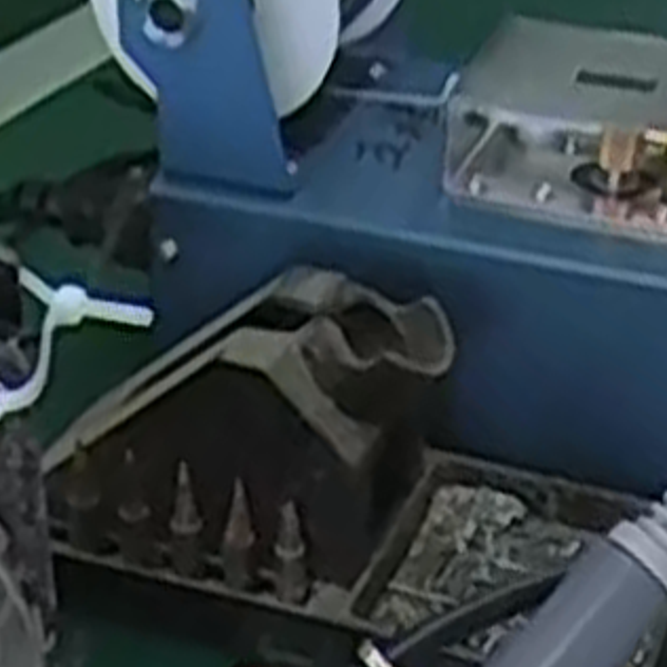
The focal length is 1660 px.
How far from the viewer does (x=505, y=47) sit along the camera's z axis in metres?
0.459

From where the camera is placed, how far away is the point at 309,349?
0.365 metres

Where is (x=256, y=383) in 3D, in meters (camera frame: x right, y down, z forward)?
(-0.016, 0.011, 0.357)

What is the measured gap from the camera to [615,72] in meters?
0.437

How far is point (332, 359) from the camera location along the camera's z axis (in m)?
0.362

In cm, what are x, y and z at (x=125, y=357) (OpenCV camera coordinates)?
(-5.8, 0.7, 47.0)

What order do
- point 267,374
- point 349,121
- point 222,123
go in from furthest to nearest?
point 349,121, point 222,123, point 267,374

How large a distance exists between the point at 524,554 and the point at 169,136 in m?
0.136

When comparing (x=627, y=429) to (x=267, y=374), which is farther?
(x=627, y=429)

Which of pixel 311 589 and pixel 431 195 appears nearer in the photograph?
pixel 311 589

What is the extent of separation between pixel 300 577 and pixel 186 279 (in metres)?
0.104

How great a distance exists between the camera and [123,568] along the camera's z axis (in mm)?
380

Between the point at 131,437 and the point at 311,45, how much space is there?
12.0 centimetres

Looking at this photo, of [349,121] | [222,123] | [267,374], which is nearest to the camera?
[267,374]

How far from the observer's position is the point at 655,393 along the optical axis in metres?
0.415

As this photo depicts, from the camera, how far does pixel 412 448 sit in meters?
0.407

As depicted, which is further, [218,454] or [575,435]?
[575,435]

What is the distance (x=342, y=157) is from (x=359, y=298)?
0.080 meters

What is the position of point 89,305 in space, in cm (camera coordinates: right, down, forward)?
(-4.1, -0.5, 28.6)

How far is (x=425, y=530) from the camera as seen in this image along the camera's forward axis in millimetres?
414

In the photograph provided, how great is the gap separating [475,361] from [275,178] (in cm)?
6.9

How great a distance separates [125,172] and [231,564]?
0.413 feet

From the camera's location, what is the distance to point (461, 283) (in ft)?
1.358
